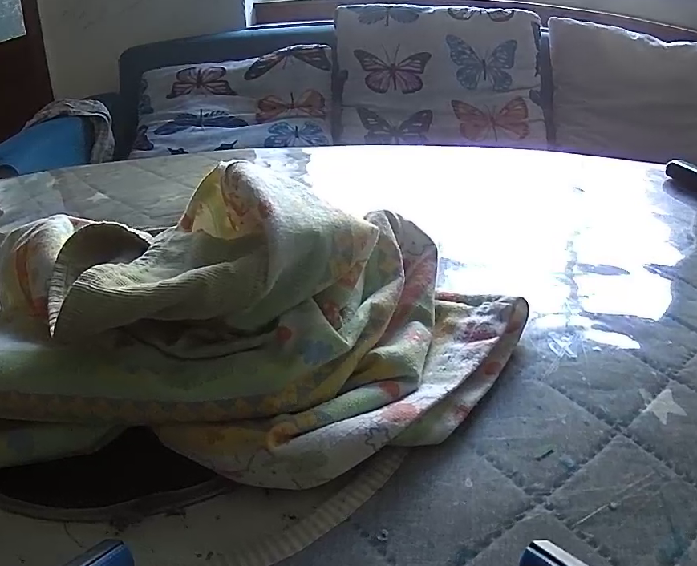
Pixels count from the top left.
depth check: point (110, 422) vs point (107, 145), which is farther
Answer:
Probably point (107, 145).
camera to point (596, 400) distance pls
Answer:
Its depth is about 24.0 centimetres.
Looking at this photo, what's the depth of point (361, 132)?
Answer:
Roughly 173.1 centimetres.
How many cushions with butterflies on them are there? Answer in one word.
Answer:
Two
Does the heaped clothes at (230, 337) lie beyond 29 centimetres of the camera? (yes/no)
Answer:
No
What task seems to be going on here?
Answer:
Handling a crumpled cloth
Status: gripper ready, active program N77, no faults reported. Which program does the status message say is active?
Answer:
The active program is N77.
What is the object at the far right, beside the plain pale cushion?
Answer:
It is a small dark object with rounded edges, lying near the far edge of the table.
